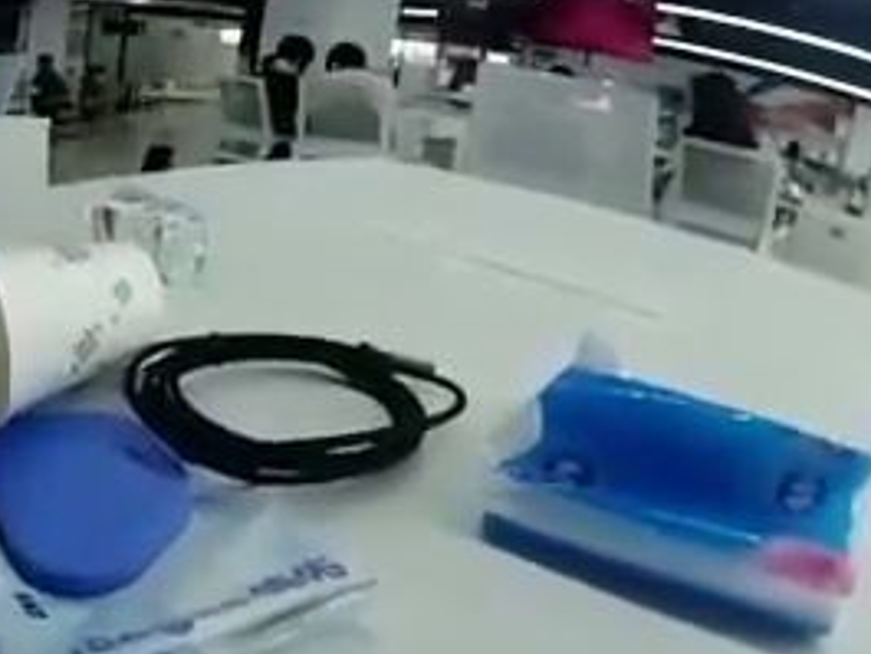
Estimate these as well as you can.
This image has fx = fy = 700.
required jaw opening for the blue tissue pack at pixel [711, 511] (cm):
7.6
